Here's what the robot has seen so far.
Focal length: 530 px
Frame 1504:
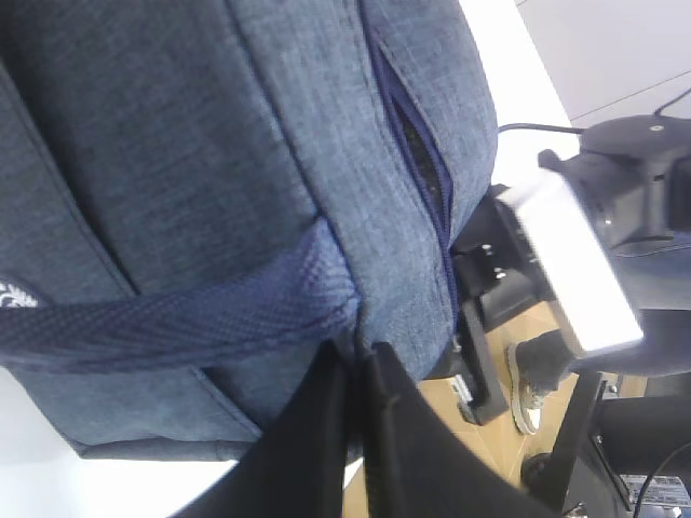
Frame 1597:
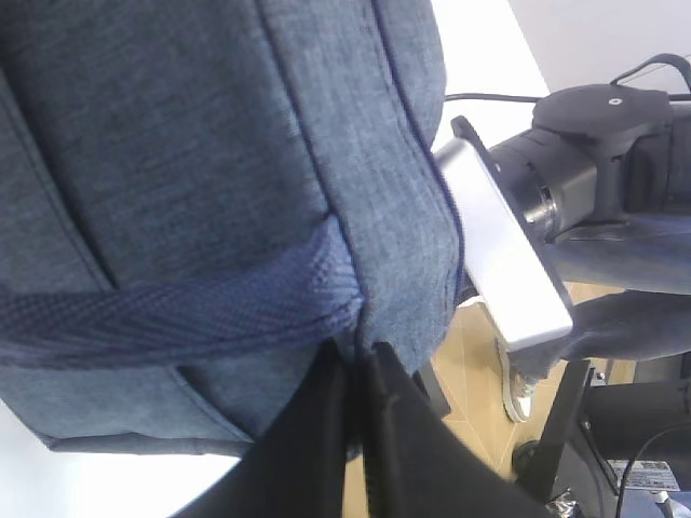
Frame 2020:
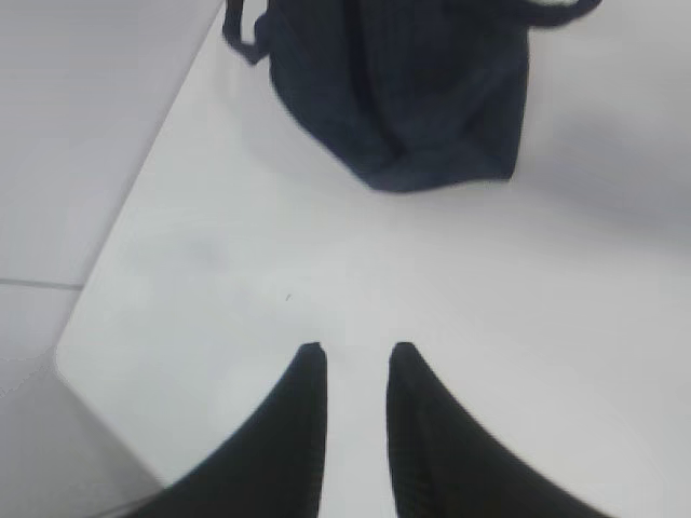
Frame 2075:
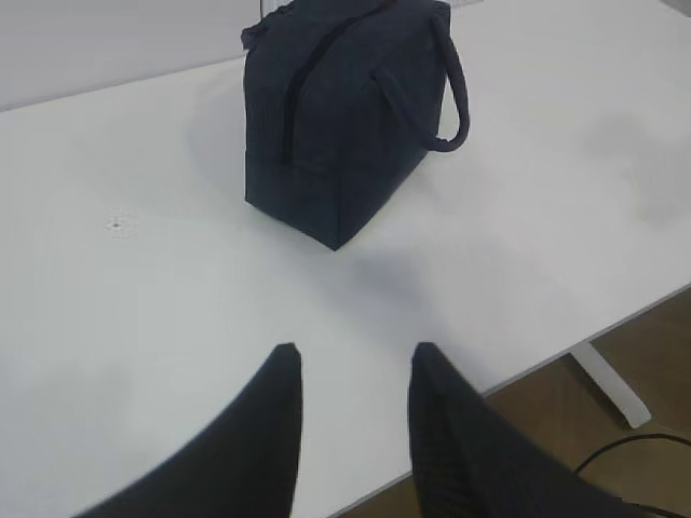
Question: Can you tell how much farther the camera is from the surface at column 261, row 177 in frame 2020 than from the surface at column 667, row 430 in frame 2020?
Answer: 19.7 centimeters

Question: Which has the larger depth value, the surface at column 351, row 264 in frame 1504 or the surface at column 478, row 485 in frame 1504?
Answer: the surface at column 351, row 264 in frame 1504

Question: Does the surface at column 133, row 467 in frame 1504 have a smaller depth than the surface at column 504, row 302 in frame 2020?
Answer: yes

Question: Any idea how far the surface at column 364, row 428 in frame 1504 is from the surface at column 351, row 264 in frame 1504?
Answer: 3.2 centimeters

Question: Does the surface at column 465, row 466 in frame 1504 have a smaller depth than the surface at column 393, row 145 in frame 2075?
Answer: yes

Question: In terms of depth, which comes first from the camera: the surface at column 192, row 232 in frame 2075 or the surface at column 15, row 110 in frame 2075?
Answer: the surface at column 192, row 232 in frame 2075

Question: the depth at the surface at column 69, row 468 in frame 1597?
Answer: 22.4 centimeters

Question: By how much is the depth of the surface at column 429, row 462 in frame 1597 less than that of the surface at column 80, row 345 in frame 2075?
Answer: 39.4 centimeters

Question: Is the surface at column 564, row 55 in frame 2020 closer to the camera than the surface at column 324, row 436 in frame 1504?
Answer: no

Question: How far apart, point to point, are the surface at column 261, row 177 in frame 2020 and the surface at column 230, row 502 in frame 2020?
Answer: 51.3 centimeters

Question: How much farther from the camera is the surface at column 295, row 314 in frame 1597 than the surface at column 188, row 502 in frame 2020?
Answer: 3.7 centimeters

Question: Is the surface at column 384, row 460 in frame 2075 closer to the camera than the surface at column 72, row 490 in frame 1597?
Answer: no

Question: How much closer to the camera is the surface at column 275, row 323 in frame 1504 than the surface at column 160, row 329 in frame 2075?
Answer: 37.4 centimeters

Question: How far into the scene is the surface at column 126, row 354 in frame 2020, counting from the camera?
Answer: 61.9 centimeters

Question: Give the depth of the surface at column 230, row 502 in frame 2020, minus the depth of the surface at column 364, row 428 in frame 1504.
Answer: -3.9 centimeters

